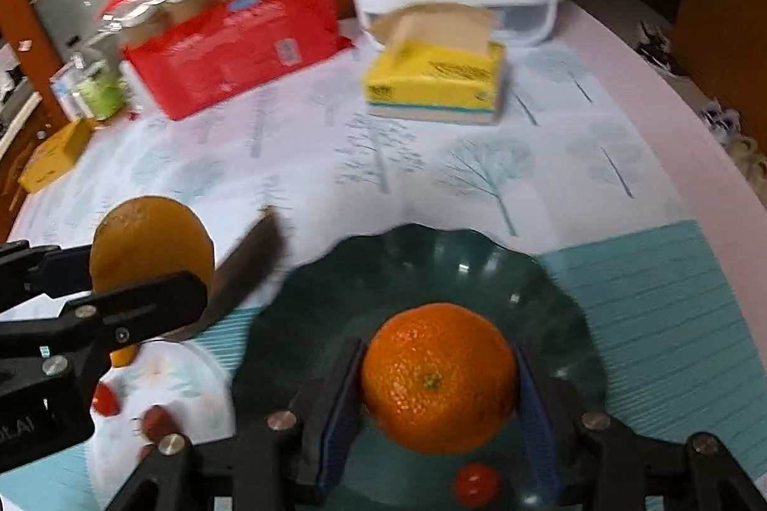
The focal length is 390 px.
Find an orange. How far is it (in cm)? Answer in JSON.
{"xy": [437, 365], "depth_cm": 9.6}
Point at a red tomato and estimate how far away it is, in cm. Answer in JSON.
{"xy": [475, 484], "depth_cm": 18.0}
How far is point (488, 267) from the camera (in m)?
0.26
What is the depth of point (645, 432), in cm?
20.6
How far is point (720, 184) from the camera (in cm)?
31.1
